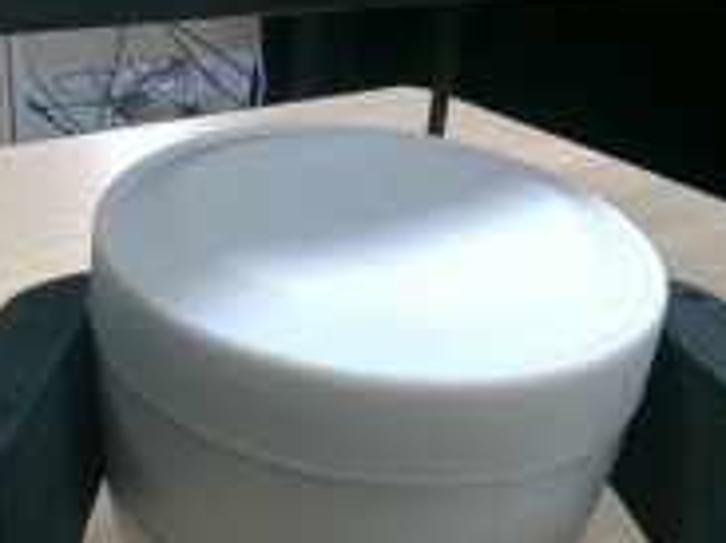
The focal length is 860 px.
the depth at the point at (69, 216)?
428 mm
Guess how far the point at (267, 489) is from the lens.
68 mm
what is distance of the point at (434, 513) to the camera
69 mm
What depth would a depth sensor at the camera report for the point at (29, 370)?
74 mm
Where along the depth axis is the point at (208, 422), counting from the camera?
68 mm
